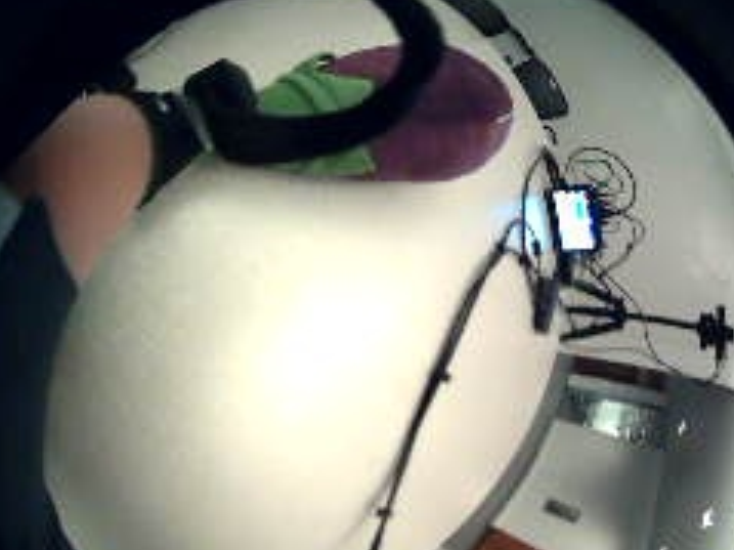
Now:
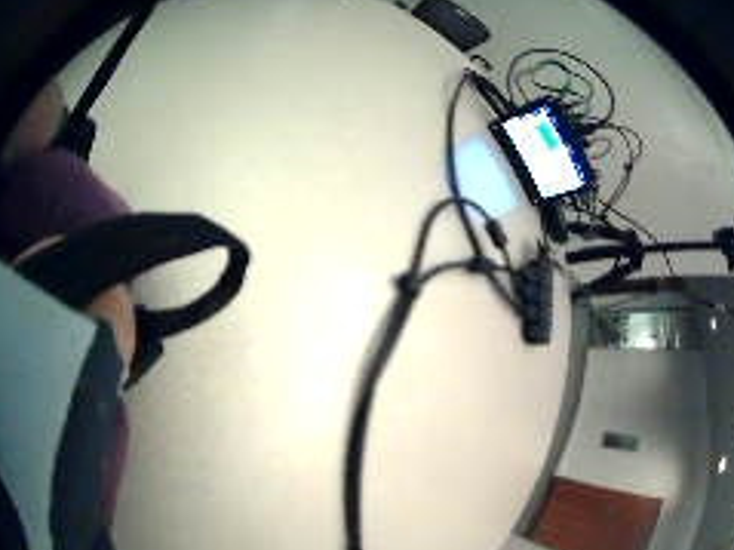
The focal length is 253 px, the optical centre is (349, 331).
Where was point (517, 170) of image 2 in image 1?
[553, 224]
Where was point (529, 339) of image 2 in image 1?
[537, 324]
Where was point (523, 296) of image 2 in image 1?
[539, 296]
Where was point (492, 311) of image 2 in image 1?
[524, 292]
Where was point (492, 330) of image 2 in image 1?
[522, 302]
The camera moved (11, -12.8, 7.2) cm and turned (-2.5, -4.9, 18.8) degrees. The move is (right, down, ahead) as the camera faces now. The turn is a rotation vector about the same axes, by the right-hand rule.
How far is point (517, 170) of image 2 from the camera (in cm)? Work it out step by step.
Match in image 1: (553, 224)
Lens distortion: too large to triangulate
Depth ~ 23.6 cm
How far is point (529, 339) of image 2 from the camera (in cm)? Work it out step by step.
Match in image 1: (537, 324)
Lens distortion: too large to triangulate
Depth ~ 21.7 cm
